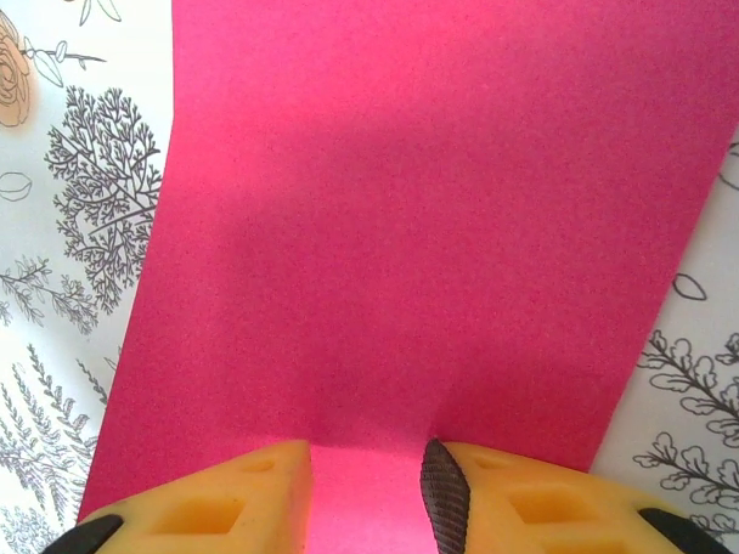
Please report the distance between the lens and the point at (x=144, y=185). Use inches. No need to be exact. 4 in
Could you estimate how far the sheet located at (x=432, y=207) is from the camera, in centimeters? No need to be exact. 8 cm
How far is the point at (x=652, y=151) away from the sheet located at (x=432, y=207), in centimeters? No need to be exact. 3 cm
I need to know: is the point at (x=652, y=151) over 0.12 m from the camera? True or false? false
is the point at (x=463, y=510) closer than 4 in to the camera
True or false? true
